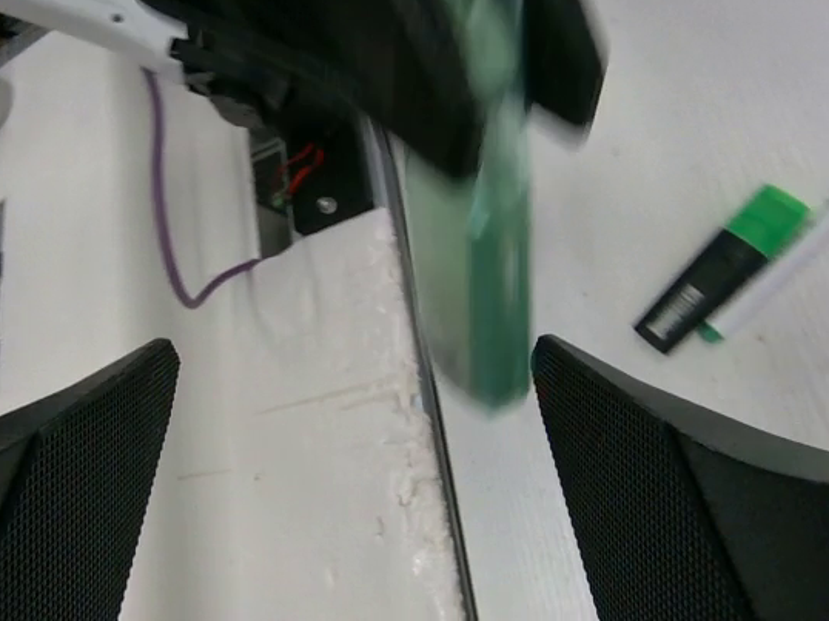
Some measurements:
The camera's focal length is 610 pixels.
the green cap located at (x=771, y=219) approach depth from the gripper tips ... 137 mm
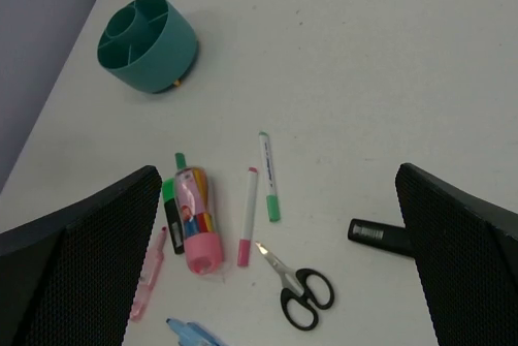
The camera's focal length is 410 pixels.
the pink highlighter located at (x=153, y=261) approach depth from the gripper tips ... 107 mm
